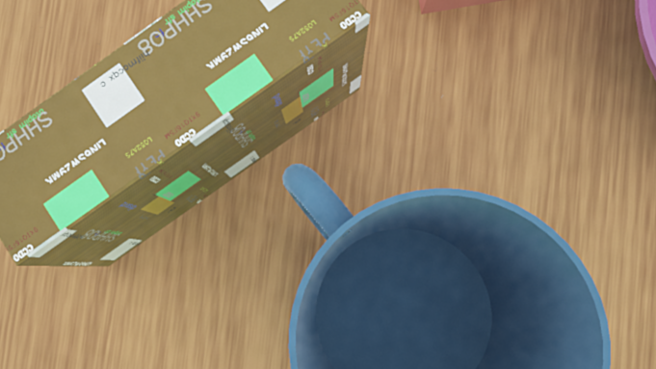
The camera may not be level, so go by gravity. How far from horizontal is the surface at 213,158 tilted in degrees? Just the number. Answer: 90
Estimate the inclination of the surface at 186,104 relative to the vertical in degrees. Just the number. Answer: 90
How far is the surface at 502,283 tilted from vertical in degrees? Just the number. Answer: 2
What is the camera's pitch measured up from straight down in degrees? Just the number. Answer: 9
